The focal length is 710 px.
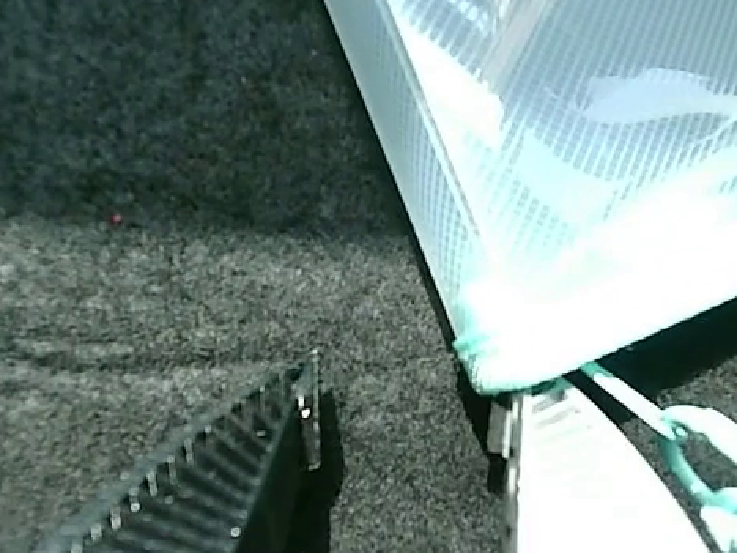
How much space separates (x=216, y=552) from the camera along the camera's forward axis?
8.4 cm

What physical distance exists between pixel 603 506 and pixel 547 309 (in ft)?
0.122

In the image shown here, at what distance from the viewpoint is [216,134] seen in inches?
5.02

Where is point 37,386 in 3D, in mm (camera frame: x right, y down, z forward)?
(-54, 18, 117)

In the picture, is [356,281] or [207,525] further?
[356,281]

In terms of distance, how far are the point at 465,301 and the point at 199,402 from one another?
0.048m

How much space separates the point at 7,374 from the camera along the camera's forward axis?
0.117 m

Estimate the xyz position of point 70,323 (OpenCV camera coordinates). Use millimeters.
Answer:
(-49, 8, 119)

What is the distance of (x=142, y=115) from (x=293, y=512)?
0.073 meters

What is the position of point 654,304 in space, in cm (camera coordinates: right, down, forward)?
(4.7, 0.5, 11.7)

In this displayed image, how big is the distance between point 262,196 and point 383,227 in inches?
0.89

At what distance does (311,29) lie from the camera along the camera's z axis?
13.3 centimetres

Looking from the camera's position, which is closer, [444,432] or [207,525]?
[207,525]

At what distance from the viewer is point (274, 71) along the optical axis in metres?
0.131

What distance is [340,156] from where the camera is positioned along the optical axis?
13.1cm

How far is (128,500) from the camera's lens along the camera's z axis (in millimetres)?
91

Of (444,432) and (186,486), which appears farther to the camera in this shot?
(444,432)

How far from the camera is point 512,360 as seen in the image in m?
0.112

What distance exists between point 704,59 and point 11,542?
15.2cm

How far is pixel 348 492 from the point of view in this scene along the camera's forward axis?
0.123 metres

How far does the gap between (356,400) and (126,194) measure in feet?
0.176
